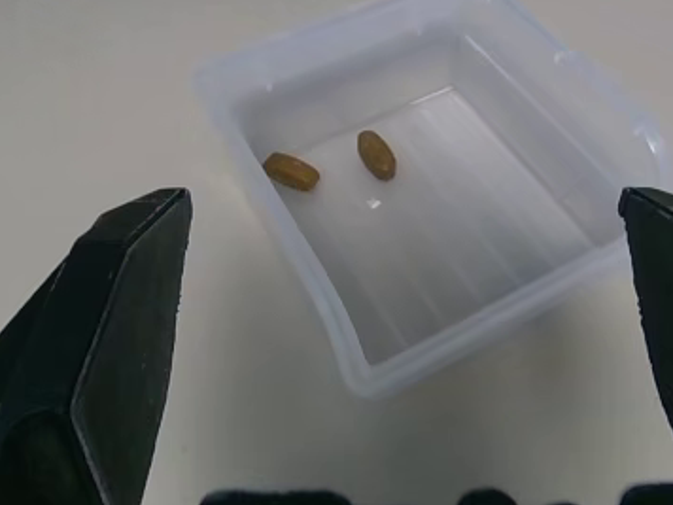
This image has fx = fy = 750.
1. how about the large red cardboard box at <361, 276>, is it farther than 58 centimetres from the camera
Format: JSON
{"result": null}
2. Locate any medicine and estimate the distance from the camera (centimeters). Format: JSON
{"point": [375, 154], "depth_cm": 23}
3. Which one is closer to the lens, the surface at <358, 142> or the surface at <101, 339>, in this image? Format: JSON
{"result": "surface at <101, 339>"}
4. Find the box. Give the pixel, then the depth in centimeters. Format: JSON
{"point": [414, 173], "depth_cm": 24}
